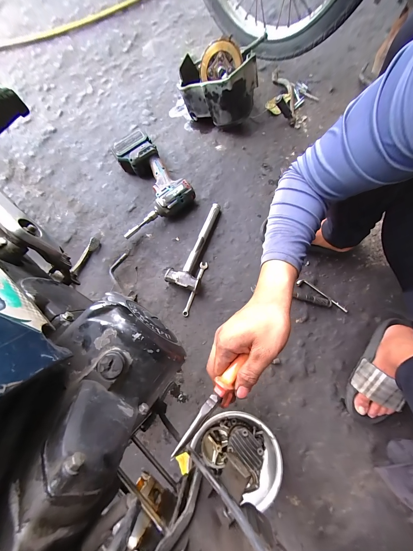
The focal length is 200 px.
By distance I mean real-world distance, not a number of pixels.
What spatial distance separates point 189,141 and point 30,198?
1.729 ft

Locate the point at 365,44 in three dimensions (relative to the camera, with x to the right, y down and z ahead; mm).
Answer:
(597, -866, 757)

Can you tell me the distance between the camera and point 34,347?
142 mm

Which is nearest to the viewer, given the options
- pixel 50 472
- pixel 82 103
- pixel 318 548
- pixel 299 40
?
pixel 50 472

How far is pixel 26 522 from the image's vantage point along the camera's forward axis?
0.111m

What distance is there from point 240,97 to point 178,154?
0.767ft

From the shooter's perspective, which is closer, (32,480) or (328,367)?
(32,480)

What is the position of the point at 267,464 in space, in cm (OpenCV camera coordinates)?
(14.4, 44.7, 47.9)

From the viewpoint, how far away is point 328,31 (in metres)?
0.536

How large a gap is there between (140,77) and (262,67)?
440 millimetres

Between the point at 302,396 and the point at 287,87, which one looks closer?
the point at 302,396

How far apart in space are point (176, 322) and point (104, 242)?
319 millimetres

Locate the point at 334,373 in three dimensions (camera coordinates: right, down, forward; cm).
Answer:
(33.7, 25.8, 53.1)

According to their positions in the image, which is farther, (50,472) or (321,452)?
(321,452)

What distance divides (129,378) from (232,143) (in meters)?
0.704

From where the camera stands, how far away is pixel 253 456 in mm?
465

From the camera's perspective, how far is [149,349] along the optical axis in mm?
202

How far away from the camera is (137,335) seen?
0.201 metres

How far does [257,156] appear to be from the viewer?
2.145 ft

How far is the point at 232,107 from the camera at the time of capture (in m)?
0.592

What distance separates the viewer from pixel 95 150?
653 millimetres

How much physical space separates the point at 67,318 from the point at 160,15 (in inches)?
44.48

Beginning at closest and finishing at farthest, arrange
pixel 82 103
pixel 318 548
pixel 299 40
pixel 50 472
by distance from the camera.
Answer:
pixel 50 472 → pixel 318 548 → pixel 299 40 → pixel 82 103
